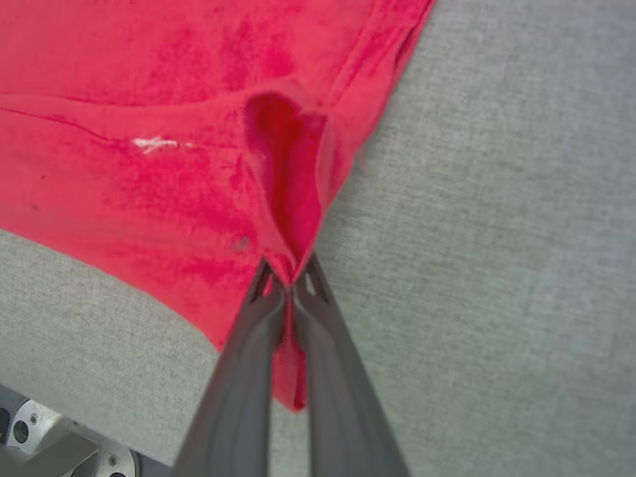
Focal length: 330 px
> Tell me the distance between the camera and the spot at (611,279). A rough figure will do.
5 inches
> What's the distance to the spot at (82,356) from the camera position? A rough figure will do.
5 inches
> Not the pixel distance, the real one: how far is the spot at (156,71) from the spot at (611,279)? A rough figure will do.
7 inches
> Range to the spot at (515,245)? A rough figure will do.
5 inches
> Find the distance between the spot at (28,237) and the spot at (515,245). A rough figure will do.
8 inches
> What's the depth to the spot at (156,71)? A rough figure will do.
5 inches
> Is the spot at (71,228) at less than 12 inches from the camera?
yes
